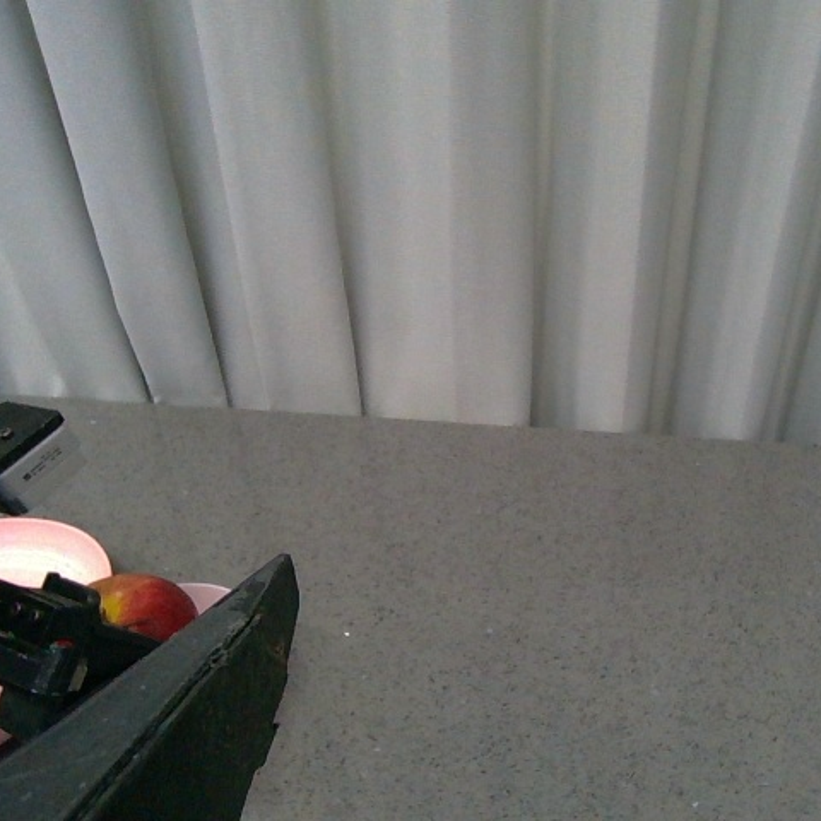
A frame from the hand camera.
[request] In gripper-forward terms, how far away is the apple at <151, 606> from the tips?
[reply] about 0.184m
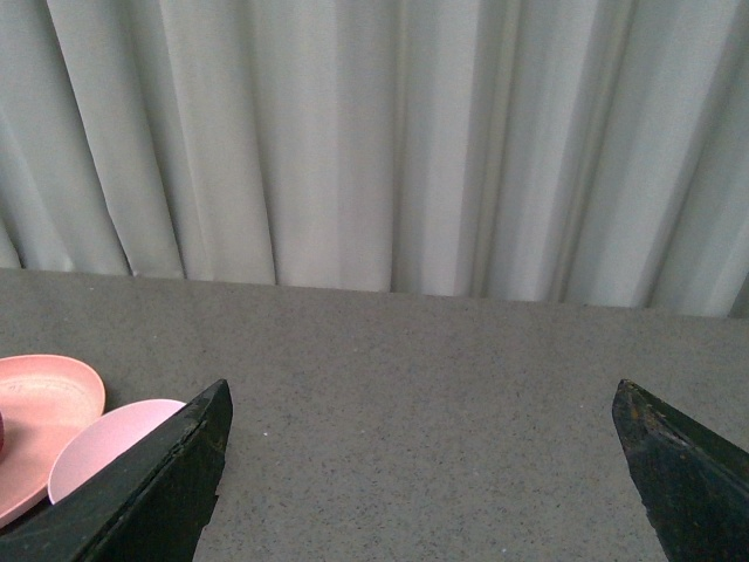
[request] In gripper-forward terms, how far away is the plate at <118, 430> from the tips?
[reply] about 0.218m
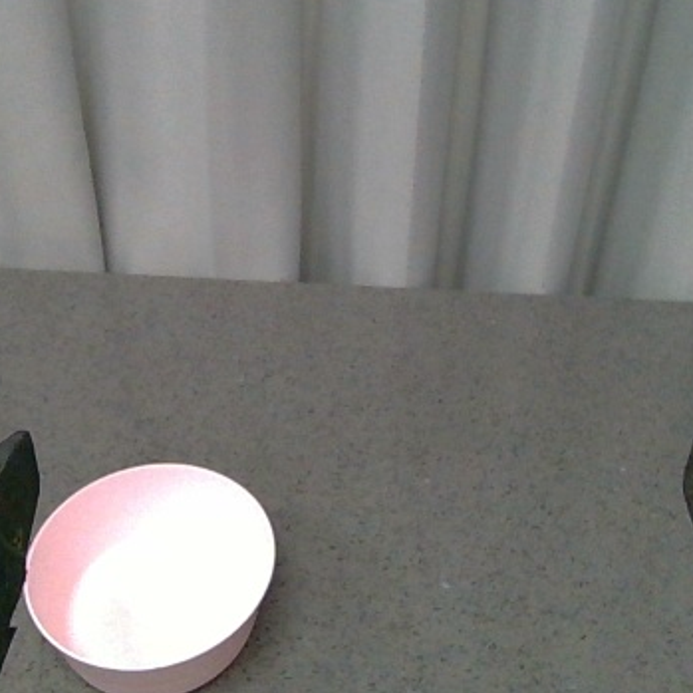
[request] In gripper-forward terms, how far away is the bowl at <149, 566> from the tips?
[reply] about 0.220m
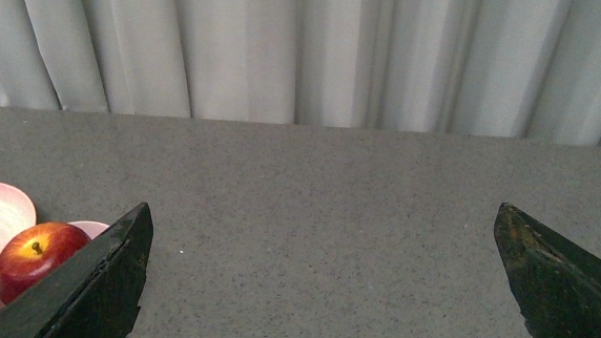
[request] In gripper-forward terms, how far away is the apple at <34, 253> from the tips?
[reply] about 0.168m
